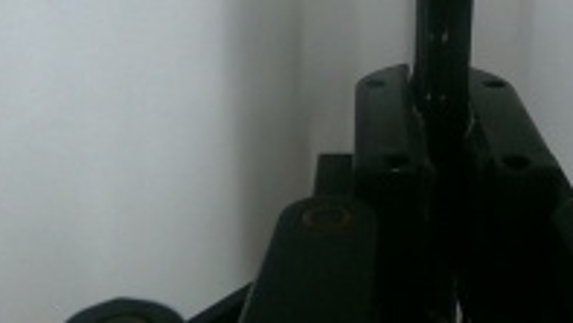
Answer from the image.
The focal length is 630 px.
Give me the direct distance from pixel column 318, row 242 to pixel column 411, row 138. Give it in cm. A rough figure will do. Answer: 2
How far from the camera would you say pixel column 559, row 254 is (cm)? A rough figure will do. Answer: 7
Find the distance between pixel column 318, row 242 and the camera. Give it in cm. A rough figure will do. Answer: 7
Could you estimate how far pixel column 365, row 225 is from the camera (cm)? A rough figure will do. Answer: 7
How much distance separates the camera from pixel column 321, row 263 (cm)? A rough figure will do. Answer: 7
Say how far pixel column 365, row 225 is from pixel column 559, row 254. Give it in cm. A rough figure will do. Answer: 2
